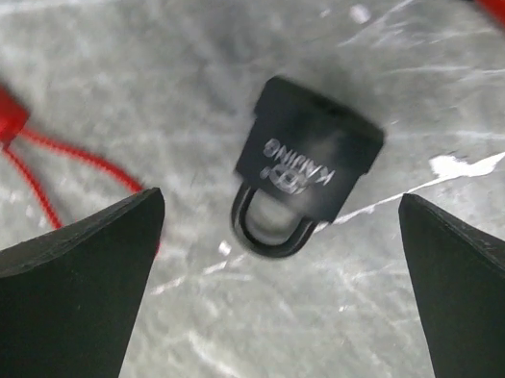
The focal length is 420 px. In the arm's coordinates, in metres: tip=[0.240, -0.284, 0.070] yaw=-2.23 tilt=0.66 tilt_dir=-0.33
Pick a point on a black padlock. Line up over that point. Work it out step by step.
Black padlock: pixel (306, 159)
Spot straight below the gripper: (302, 174)
Gap right in the image ≈ 0.002 m
Gap up in the image ≈ 0.008 m
Image right, in the arm's axes = (cos(yaw), sin(yaw)) = (cos(-2.23), sin(-2.23)) = (-0.612, -0.790)
Image up, in the arm's axes = (-sin(yaw), cos(yaw)) = (0.790, -0.612)
Move = gap right · image right + gap up · image up = 0.002 · (-0.612, -0.790) + 0.008 · (0.790, -0.612) = (0.005, -0.006) m
Target = tip + move = (0.240, -0.284) + (0.005, -0.006) = (0.245, -0.290) m
Distance to move = √(0.005² + (-0.006)²) = 0.008 m
Already lined up (within 0.02 m)? 0.008 < 0.02, so yes
